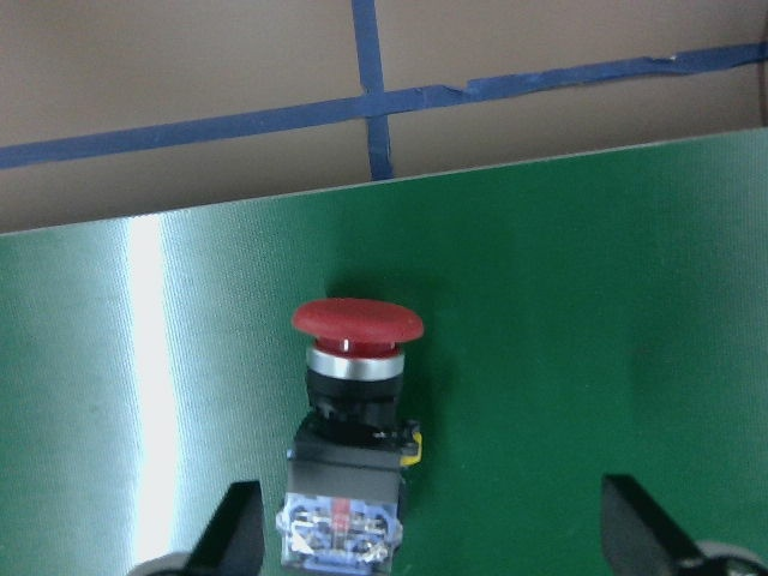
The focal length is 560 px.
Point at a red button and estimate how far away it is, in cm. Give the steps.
Position in the image: (351, 327)
Edge pixels: (292, 322), (423, 333)
Size in pixels = sqrt((423 - 292)^2 + (333 - 322)^2) = 131 px
Real size ≈ 4.0 cm
Distance = focal length * real size / size in pixels = 560 * 4.0 / 131 = 17.1 cm
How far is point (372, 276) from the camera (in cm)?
18.5
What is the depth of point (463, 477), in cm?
18.8
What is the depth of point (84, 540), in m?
0.195
